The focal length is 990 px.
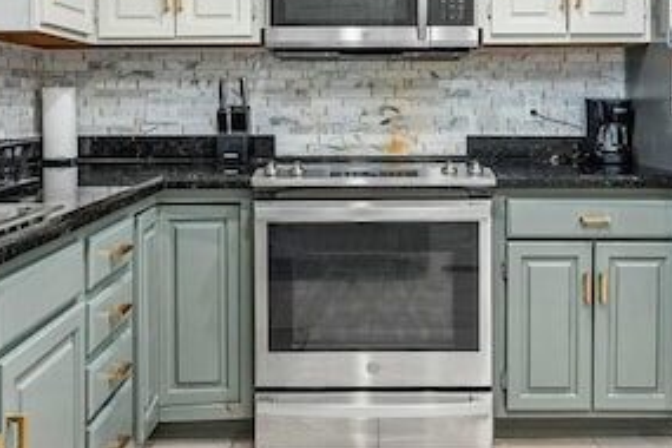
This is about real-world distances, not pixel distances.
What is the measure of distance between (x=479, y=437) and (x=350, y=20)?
1.48 m

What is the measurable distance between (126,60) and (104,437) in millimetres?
1795

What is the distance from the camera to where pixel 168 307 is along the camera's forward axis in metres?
3.35

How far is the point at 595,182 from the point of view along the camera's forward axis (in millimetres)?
3197

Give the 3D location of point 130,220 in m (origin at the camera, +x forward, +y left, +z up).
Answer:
(2.95, 0.59, 0.02)

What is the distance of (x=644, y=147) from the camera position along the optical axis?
143 inches

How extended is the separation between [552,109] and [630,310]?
99 centimetres

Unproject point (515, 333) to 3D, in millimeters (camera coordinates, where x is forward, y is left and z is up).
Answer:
(3308, -598, -362)

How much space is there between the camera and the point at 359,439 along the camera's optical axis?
3.28 metres

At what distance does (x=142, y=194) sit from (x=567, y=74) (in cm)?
179

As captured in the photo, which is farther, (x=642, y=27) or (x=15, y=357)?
(x=642, y=27)

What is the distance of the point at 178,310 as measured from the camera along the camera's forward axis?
336cm

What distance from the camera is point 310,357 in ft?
10.8

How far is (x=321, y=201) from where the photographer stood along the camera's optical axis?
324 cm

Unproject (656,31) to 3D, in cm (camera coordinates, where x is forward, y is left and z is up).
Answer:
(346, -116, 69)

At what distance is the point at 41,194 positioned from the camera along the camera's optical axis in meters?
2.68

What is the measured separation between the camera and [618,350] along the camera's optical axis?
10.8 feet

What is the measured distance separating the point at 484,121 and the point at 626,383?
3.89ft

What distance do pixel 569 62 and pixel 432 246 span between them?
1137 mm

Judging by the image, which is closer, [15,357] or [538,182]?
[15,357]
